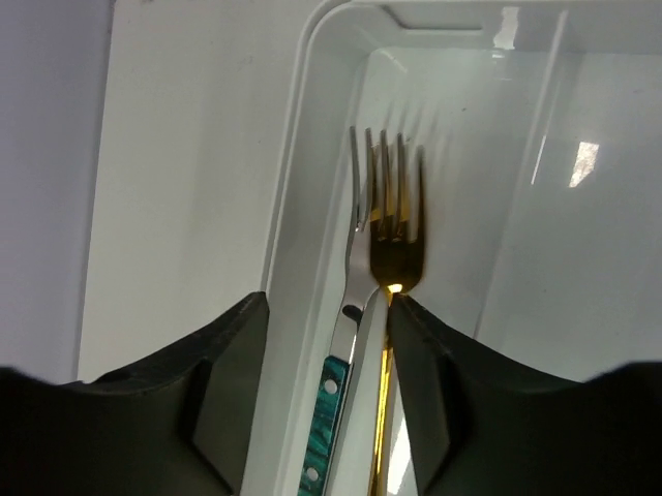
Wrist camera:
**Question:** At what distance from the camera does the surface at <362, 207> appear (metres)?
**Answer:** 0.176 metres

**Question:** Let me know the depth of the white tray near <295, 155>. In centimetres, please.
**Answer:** 15.4 centimetres

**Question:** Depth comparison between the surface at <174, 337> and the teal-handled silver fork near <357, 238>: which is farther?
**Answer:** the surface at <174, 337>

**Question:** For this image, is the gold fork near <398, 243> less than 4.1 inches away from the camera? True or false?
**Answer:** false

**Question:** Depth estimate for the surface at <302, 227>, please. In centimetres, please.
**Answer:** 17.1 centimetres

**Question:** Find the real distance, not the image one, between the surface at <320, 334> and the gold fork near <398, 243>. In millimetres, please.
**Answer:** 58 millimetres

